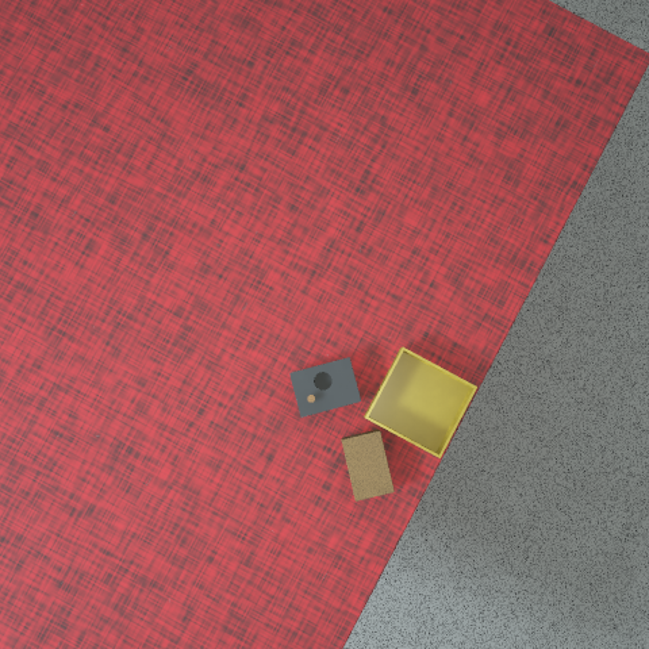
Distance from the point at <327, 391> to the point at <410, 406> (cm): 14
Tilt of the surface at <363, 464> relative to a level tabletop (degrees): 0
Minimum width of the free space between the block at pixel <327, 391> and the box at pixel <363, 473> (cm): 5
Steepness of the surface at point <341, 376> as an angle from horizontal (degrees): 0
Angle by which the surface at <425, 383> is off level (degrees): 0
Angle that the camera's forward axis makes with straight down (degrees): 4
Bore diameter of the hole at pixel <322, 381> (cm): 3
